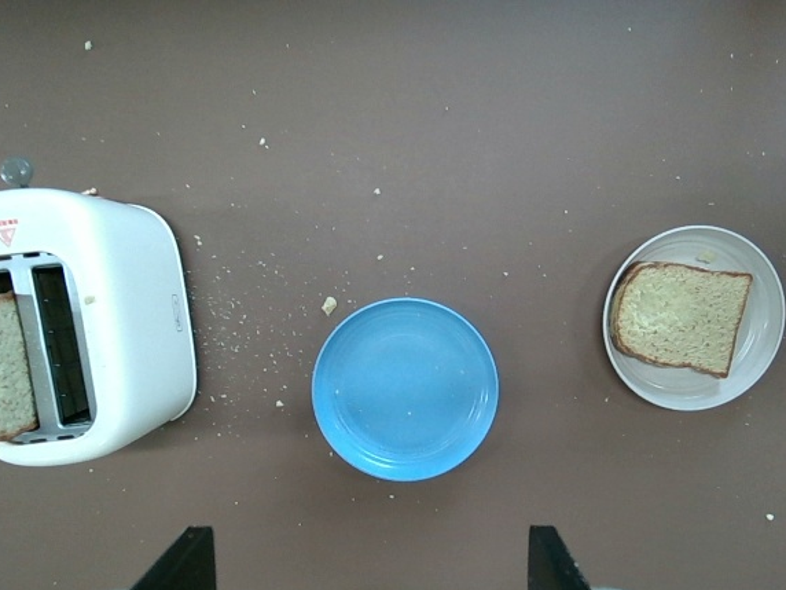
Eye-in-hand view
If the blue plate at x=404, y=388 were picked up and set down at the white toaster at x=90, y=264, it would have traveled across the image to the left.
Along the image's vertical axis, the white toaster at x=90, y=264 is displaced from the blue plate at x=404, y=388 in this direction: up.
